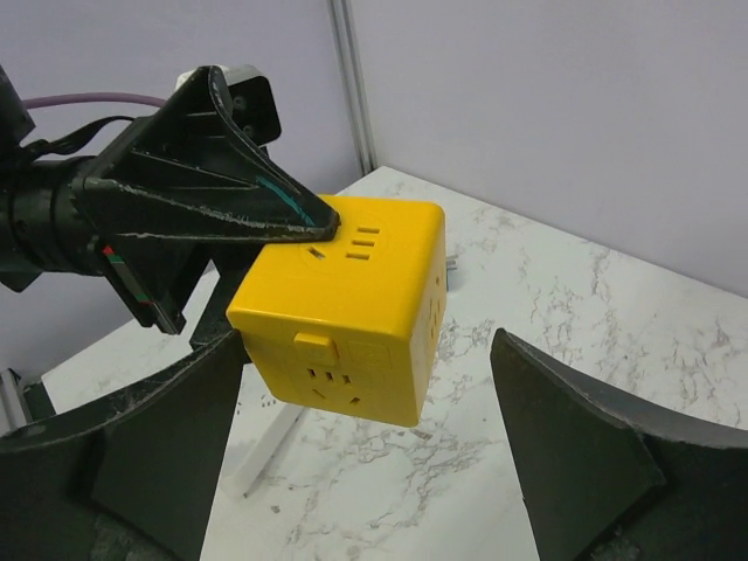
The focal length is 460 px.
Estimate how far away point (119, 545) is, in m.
0.08
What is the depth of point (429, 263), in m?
0.15
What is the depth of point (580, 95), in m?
0.57
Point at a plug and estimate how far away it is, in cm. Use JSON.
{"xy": [345, 298], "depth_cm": 13.7}
